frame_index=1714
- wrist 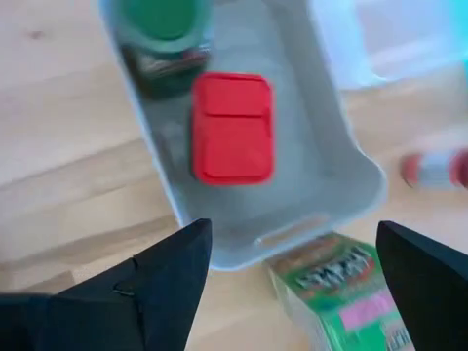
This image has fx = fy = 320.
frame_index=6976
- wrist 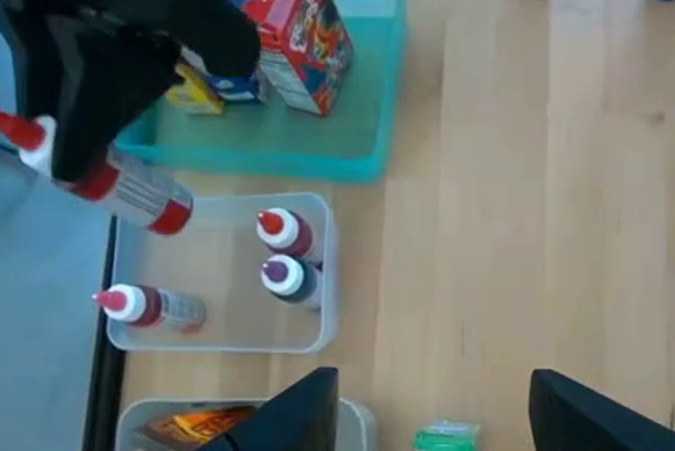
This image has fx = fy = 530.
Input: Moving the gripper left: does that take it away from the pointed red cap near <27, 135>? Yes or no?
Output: No.
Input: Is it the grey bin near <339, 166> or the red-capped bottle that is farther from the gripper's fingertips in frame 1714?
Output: The red-capped bottle.
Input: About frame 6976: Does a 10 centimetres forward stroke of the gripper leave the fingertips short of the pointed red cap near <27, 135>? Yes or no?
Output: Yes.
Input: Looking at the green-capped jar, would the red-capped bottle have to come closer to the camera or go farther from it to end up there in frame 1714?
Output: Closer.
